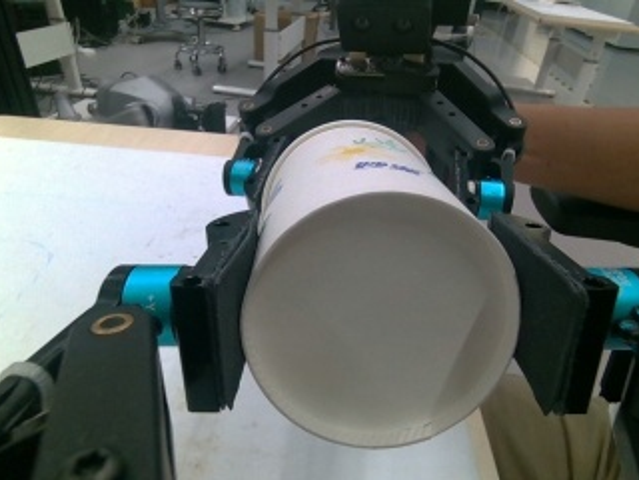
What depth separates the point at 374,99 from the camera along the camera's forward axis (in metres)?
0.208

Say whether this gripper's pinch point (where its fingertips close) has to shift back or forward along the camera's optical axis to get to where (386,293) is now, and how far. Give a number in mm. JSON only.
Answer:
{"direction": "back", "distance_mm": 31}

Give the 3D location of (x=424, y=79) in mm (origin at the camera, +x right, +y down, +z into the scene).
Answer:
(49, -74, 198)

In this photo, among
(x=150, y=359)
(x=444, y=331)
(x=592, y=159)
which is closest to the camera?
(x=150, y=359)

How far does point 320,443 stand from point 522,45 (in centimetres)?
424.0

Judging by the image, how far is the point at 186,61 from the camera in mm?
3284

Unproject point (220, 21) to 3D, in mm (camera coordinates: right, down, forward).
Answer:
(-982, -2178, 4303)

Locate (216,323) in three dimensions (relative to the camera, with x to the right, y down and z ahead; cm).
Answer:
(-1.8, 1.4, 7.5)

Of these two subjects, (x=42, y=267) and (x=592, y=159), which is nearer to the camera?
(x=592, y=159)

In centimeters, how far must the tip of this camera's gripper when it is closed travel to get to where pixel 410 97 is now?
12.2

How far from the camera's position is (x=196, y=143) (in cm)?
57.8

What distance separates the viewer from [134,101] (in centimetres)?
179.0

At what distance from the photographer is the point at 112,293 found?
82 mm

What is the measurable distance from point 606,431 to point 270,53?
256.4 cm

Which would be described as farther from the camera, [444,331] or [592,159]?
[592,159]

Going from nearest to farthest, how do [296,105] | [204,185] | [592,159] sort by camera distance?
[296,105]
[592,159]
[204,185]

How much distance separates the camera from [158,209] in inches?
16.19

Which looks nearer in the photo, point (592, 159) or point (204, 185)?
point (592, 159)

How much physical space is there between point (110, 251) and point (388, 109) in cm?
26.0

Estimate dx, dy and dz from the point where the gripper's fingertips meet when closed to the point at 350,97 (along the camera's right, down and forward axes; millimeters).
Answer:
(1, -75, 95)

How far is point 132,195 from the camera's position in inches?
16.97

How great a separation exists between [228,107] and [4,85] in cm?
138.9

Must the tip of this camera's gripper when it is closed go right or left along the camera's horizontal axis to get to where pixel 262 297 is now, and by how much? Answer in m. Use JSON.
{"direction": "left", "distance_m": 0.025}

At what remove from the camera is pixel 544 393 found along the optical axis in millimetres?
79

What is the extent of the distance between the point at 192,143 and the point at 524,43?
154.70 inches

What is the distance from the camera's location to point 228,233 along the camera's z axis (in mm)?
93
